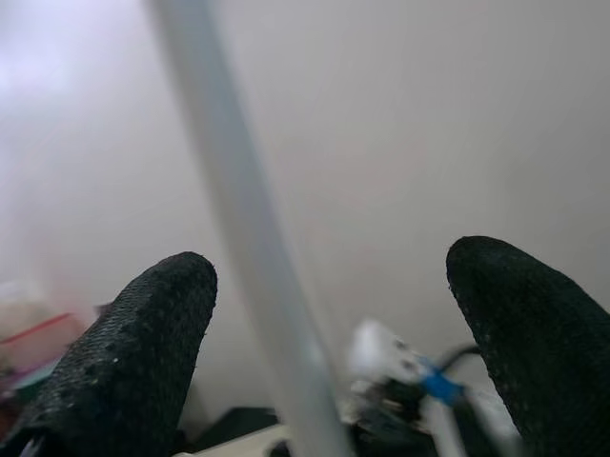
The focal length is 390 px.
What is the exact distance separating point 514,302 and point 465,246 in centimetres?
2.3

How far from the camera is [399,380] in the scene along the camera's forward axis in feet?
0.626

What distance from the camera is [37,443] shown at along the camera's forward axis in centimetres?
5.0

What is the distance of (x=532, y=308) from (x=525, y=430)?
0.022 m

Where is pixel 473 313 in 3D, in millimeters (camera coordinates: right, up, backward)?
(37, -19, -85)

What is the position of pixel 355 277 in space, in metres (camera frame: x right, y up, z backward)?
(0.091, -0.094, -0.745)

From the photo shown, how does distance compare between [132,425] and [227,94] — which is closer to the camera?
[132,425]

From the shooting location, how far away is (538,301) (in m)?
0.070

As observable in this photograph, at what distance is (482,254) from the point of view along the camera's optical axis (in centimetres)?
8.8

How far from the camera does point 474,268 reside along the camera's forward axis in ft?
0.285

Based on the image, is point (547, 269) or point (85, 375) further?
point (547, 269)

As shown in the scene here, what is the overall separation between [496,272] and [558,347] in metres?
0.020

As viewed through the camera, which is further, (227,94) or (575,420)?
(227,94)

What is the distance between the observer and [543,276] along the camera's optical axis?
74 millimetres

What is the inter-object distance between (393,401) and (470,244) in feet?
0.408

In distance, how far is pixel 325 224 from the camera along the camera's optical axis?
750mm

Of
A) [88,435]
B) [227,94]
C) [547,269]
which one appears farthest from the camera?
[227,94]

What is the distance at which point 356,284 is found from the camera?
747mm

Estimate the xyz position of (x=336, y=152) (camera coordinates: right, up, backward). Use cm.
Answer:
(5.3, 14.0, -71.6)

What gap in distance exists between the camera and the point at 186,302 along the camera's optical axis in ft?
0.265

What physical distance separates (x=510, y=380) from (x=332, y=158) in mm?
670

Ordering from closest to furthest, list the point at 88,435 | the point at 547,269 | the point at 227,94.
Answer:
the point at 88,435 → the point at 547,269 → the point at 227,94

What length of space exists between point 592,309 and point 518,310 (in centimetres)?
1.1
